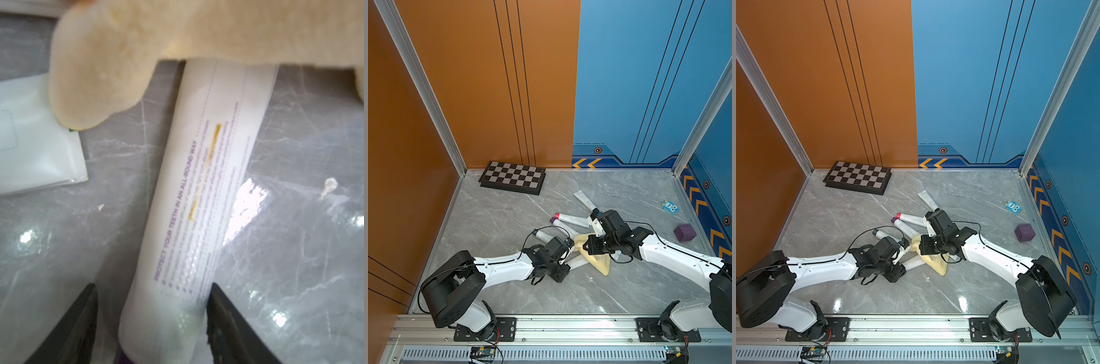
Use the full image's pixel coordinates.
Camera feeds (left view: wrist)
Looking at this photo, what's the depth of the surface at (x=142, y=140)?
3.9 inches

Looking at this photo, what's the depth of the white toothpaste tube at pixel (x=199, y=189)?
3.5 inches

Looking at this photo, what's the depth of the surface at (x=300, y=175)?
4.9 inches

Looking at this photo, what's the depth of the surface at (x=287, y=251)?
4.8 inches

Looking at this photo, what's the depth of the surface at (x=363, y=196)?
5.4 inches

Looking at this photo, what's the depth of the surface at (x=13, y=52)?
3.3 inches

